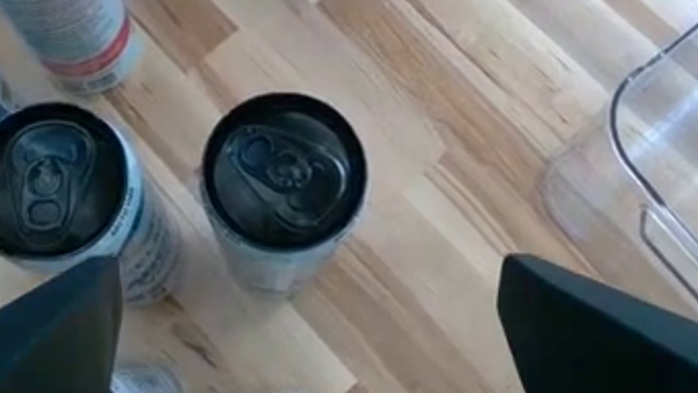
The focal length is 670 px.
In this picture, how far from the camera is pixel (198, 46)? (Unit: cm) Approximately 38.8 centimetres.
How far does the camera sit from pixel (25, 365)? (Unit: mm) 68 millimetres or so.
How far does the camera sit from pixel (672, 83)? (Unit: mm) 419 millimetres.
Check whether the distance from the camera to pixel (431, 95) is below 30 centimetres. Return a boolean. False
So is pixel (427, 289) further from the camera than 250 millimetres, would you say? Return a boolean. True
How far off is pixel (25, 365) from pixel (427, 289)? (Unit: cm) That's roughly 31.5 centimetres.
